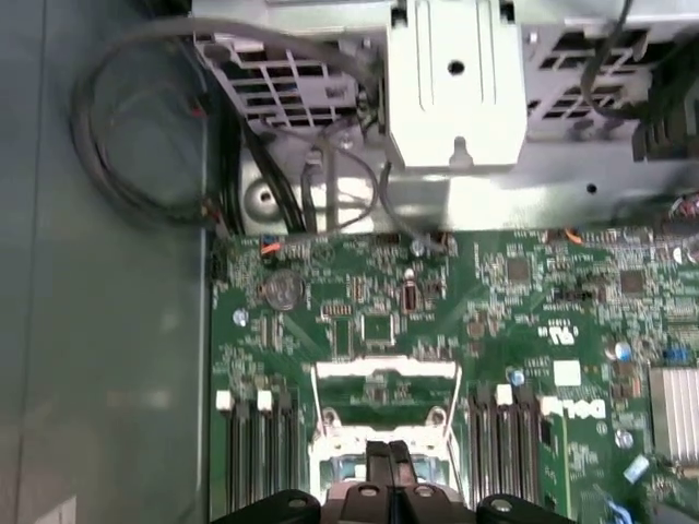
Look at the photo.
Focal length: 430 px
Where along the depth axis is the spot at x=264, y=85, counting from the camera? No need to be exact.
Roughly 20 centimetres from the viewpoint.
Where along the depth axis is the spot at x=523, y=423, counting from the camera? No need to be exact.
Roughly 21 centimetres from the viewpoint.
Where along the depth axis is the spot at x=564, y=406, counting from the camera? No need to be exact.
Roughly 22 centimetres from the viewpoint.
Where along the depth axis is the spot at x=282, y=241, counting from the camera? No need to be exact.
Roughly 23 centimetres from the viewpoint.
